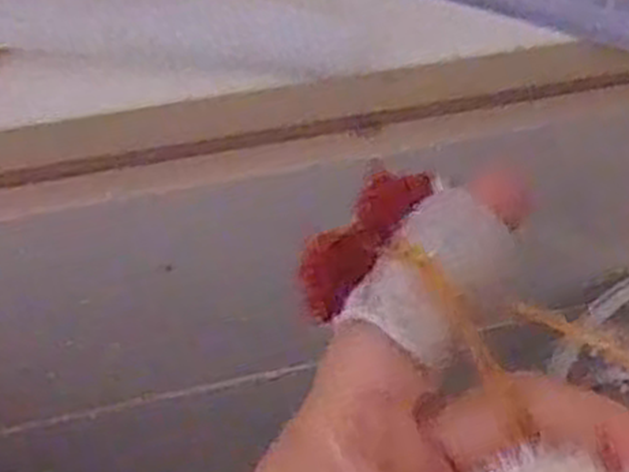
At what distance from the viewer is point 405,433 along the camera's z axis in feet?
0.672

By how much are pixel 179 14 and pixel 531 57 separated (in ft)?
0.408

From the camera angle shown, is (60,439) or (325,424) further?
(60,439)

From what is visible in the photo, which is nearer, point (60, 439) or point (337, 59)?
point (337, 59)

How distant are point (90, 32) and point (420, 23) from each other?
113 millimetres

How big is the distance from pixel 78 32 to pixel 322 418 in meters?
0.194

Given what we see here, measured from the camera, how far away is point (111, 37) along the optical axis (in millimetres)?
343

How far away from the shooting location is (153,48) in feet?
1.126

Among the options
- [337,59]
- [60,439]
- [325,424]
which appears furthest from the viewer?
[60,439]

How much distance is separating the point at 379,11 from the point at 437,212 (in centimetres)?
15.8

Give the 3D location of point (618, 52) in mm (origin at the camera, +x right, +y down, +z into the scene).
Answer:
(111, -67, 345)

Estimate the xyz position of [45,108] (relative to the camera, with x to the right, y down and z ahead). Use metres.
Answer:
(-0.086, -0.042, 0.343)

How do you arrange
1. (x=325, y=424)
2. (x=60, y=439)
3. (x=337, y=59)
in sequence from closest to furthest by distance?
(x=325, y=424) < (x=337, y=59) < (x=60, y=439)

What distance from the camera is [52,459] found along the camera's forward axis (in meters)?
0.490

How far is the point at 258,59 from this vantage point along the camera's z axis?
0.343 meters

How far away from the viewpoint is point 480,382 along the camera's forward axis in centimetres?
21.6

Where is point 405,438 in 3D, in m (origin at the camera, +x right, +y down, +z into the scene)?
(0.019, 0.042, 0.204)

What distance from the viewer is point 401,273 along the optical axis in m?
0.211

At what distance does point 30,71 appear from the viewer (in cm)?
34.3

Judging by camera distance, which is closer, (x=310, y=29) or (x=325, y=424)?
(x=325, y=424)

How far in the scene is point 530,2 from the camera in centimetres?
36.1

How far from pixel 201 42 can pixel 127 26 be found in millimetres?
24
